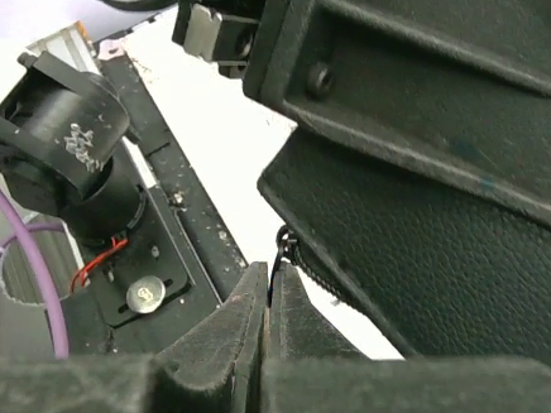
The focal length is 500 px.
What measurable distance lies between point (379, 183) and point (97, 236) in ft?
1.084

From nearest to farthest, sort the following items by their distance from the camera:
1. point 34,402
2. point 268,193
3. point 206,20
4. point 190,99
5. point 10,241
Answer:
point 34,402 < point 206,20 < point 268,193 < point 10,241 < point 190,99

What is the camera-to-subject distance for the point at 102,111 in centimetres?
32.9

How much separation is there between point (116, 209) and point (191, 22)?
1.033 ft

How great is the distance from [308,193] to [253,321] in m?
0.041

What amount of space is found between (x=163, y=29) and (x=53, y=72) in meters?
0.285

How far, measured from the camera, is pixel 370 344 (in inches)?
13.26

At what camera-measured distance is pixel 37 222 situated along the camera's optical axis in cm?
44.2

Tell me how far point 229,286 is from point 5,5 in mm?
410

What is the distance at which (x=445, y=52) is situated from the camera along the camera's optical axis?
0.095 m

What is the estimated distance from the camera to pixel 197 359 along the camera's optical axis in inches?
3.09

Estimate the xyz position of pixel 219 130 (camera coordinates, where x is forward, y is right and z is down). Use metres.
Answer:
(0.471, -0.053, -0.071)

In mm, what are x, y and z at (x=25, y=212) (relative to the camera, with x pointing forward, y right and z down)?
(432, -214, 5)

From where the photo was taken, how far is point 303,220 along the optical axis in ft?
0.422

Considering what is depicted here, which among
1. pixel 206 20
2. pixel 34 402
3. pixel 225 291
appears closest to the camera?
pixel 34 402

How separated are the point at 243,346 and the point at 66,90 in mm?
282

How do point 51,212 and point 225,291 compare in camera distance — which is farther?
point 225,291

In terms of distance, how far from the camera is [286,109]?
0.102 meters

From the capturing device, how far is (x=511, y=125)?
96 millimetres

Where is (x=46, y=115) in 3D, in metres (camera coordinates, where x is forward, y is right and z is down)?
(0.307, -0.140, -0.056)

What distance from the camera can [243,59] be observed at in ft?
0.337

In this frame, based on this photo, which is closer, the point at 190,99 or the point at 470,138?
the point at 470,138

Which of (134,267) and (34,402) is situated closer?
(34,402)
